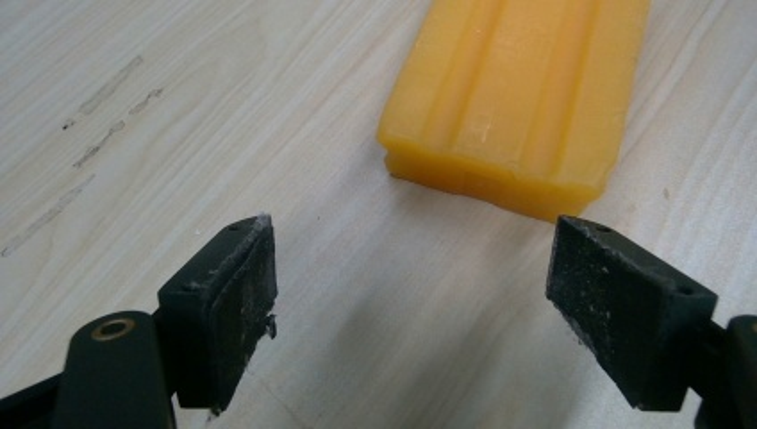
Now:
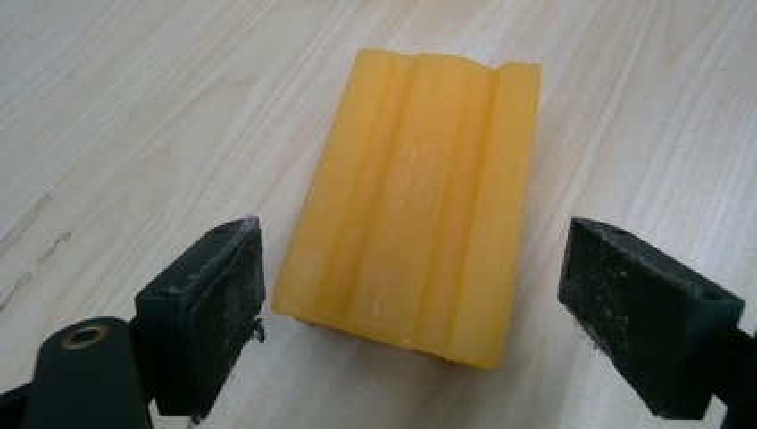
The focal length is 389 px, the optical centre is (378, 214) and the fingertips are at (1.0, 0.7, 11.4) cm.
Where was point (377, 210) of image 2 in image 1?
[486, 55]
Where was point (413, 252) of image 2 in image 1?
[522, 91]
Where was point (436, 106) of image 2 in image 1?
out of view
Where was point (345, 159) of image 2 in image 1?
[453, 12]
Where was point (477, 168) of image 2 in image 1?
[589, 23]
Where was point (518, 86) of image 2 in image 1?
out of view
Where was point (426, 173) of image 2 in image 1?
[536, 25]
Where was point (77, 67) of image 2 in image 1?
out of view
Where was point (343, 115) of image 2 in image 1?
out of view
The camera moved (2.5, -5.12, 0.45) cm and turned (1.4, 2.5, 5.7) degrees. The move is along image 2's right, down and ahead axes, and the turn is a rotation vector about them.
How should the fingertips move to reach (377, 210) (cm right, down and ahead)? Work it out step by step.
Match in image 1: (486, 55)
Lens distortion: small
With the camera's turn undone = (486, 55) rotated by (-1.4, -2.5, -5.7) degrees = (452, 59)
Disparity in y = 59 − 210 = -151 px
Pixels from centre = 59 − 214 = -155 px
Depth = (focal length × move down − pixels from centre × move ahead) ÷ disparity = (389 × (-5.12) − (-155) × 0.45) ÷ (-151) = (-1991.68 − (-69.75)) ÷ (-151) = -1921.93 ÷ (-151) = 12.7 cm
Right of the camera = (x − centre x) × depth ÷ focal length = (377 − 378) × 12.7 ÷ 389 = 0.0 cm
Down from the camera = (y − centre y) × depth ÷ focal length = (210 − 214) × 12.7 ÷ 389 = -0.1 cm
Offset = (right, down, depth) − fingertips = (0.0, -0.1, 12.7) − (1.0, 0.7, 11.4) = (-1.0, -0.8, 1.3) cm
Between the fingers? no
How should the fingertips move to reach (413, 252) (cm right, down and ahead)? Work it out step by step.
Match in image 1: (522, 91)
Lens distortion: small
With the camera's turn undone = (522, 91) rotated by (-1.4, -2.5, -5.7) degrees = (490, 91)
Disparity in y = 91 − 252 = -161 px
Pixels from centre = 91 − 214 = -123 px
Depth = (focal length × move down − pixels from centre × move ahead) ÷ disparity = (389 × (-5.12) − (-123) × 0.45) ÷ (-161) = (-1991.68 − (-55.35)) ÷ (-161) = -1936.33 ÷ (-161) = 12.0 cm
Right of the camera = (x − centre x) × depth ÷ focal length = (413 − 378) × 12.0 ÷ 389 = 1.1 cm
Down from the camera = (y − centre y) × depth ÷ focal length = (252 − 214) × 12.0 ÷ 389 = 1.2 cm
Offset = (right, down, depth) − fingertips = (1.1, 1.2, 12.0) − (1.0, 0.7, 11.4) = (0.1, 0.5, 0.6) cm
Between the fingers? yes
